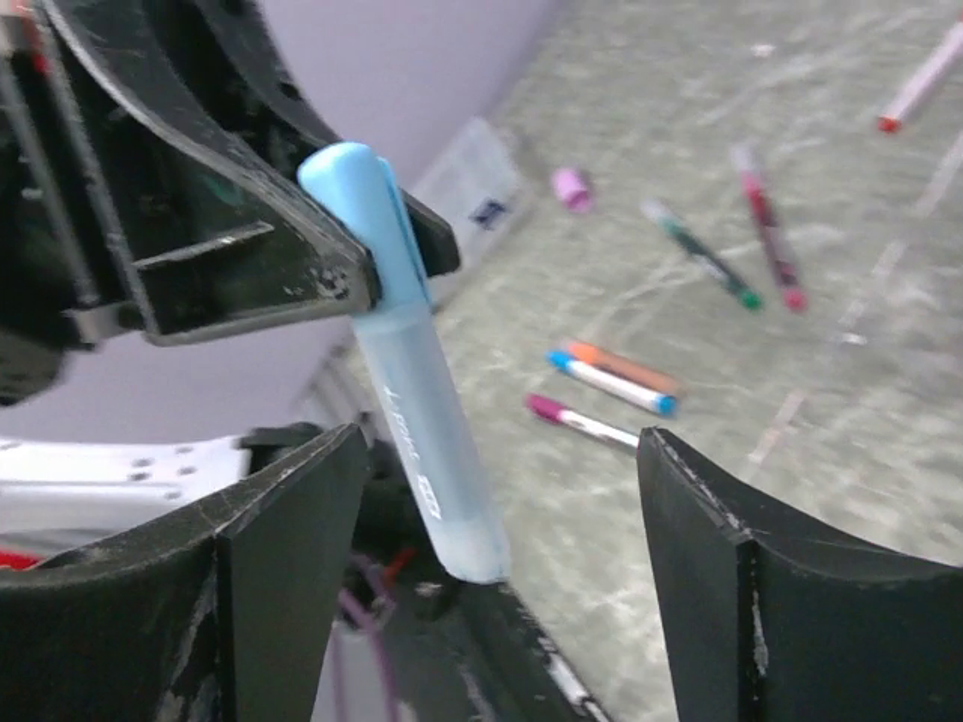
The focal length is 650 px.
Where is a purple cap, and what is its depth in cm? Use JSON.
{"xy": [571, 187], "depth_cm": 56.6}
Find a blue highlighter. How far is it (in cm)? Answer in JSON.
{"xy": [345, 173], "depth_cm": 15.3}
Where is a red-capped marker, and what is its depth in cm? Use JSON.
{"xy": [960, 36], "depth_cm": 38.2}
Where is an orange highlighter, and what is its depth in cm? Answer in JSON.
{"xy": [584, 352], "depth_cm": 48.8}
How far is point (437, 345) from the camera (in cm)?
16.7
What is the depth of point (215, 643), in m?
0.078
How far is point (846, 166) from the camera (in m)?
0.404
